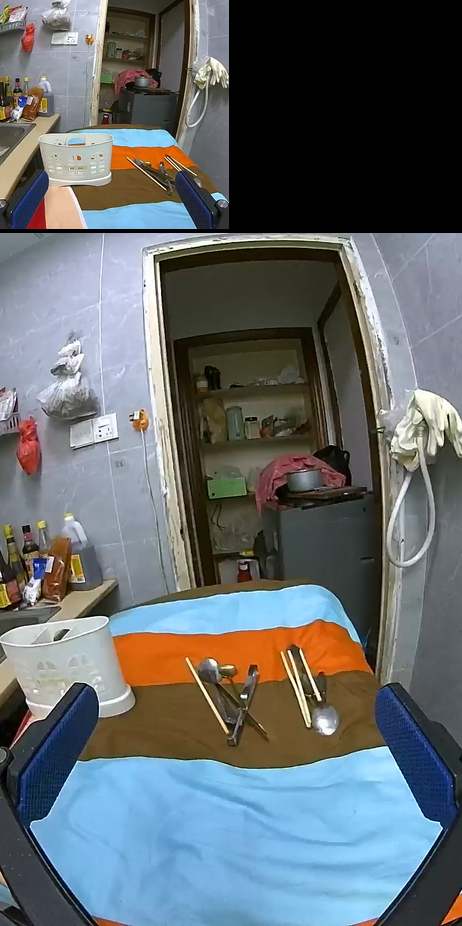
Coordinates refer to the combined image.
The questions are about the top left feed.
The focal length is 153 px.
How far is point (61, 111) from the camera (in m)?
0.98
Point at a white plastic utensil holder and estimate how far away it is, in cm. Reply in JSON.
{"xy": [76, 159], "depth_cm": 34.7}
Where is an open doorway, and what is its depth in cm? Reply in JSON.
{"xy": [144, 55], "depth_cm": 214.6}
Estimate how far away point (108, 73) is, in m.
2.21
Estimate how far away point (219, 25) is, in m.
0.71
